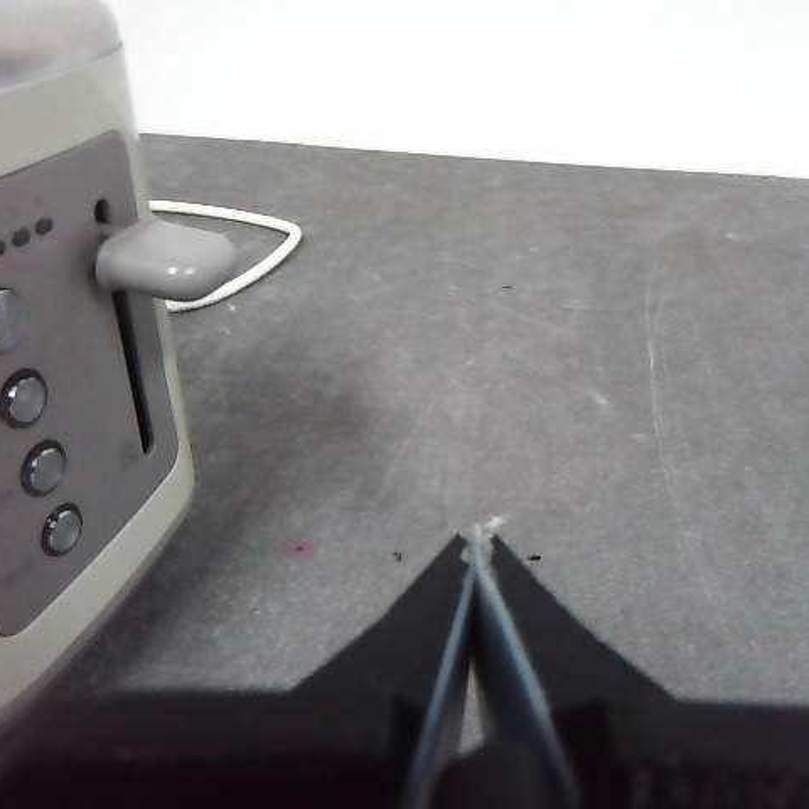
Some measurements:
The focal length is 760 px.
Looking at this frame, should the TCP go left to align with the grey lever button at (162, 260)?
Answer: Yes.
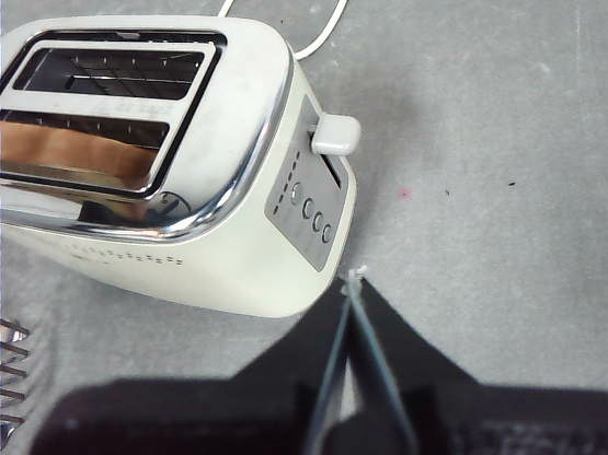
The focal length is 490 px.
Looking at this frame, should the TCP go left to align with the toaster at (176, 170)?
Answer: Yes.
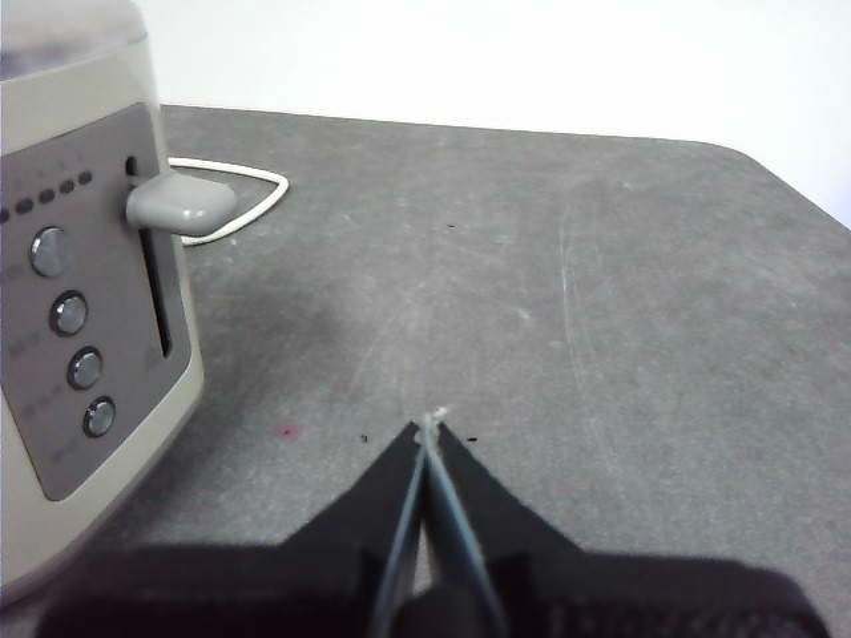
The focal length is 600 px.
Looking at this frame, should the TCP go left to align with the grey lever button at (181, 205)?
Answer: Yes.
